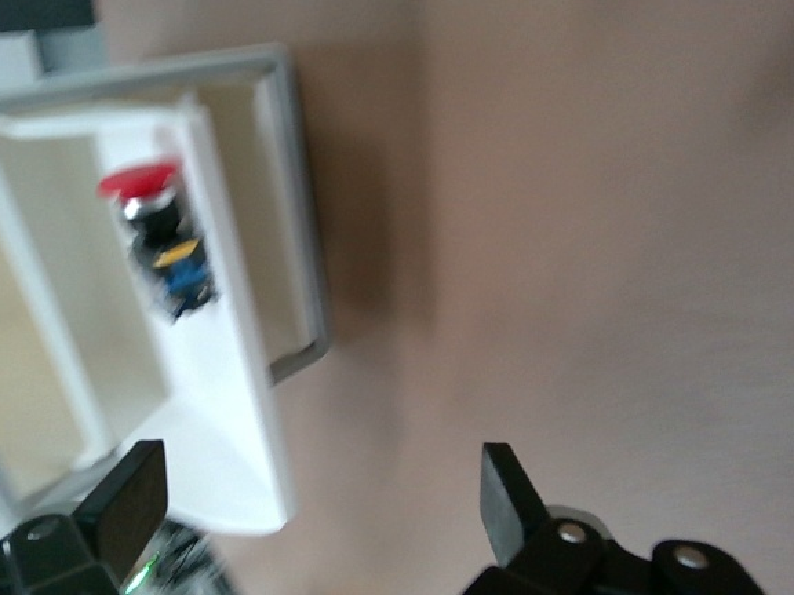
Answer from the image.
**I need to center on the red-capped button. Shift left or right?**
Confirmed: left.

**Looking down the gripper's axis, how far ahead of the tips is the red-capped button? (Unit: centimetres)**
11.0 cm in the pointing direction.

